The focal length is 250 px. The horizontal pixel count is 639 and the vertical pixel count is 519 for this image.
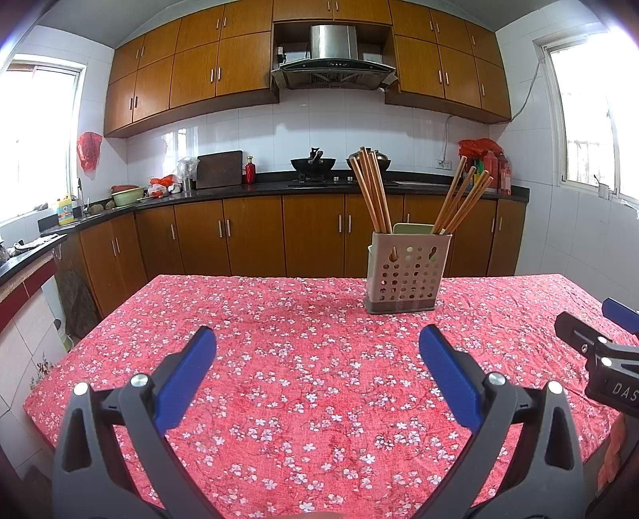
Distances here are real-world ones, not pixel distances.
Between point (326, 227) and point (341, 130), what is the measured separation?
3.022ft

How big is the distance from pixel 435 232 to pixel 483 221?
5.066 ft

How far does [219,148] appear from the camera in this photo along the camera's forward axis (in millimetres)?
1821

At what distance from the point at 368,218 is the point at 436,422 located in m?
1.375

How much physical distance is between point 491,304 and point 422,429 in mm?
339

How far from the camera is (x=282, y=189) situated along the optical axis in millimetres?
1436

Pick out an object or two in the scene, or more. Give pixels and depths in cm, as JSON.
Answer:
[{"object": "red floral cloth", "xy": [299, 379], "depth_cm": 27.1}, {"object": "black kitchen counter", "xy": [279, 185], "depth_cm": 156.2}, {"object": "beige perforated utensil holder", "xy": [405, 273], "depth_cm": 38.1}]

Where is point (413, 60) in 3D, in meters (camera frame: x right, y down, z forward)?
(0.701, -1.486, 1.258)

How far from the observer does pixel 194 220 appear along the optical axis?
1.457m

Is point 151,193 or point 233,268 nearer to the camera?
point 233,268

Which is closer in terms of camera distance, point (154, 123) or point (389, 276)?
point (389, 276)

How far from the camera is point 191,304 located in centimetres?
42.9

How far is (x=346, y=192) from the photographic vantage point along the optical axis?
142.9 centimetres

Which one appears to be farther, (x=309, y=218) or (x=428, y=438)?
(x=309, y=218)

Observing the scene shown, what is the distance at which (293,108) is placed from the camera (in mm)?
1730

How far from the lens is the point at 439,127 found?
1.764 meters

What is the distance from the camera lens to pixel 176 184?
71.59 inches

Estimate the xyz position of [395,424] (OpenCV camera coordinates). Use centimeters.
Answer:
(7.9, 16.8, 20.1)
